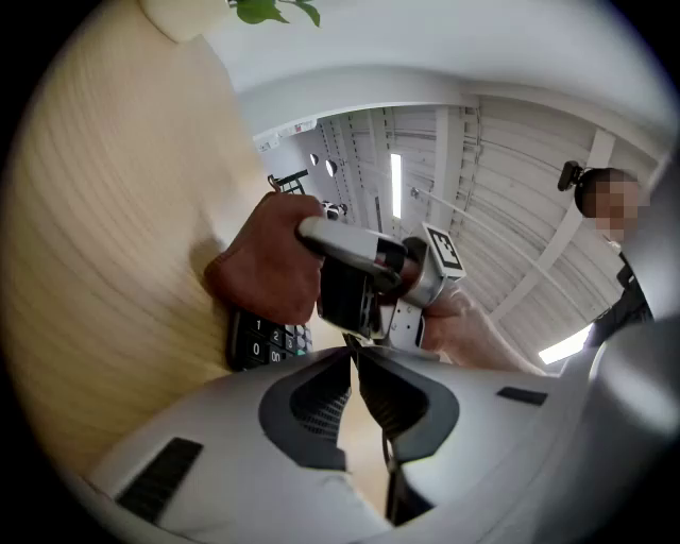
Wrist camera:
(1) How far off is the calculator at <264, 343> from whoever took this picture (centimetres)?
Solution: 10.5 centimetres
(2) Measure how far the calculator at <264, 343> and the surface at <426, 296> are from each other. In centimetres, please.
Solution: 14.8 centimetres
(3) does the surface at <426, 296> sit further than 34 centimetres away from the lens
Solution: No
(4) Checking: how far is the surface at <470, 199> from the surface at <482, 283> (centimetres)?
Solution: 146.5 centimetres
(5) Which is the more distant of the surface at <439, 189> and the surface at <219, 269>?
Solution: The surface at <439, 189>
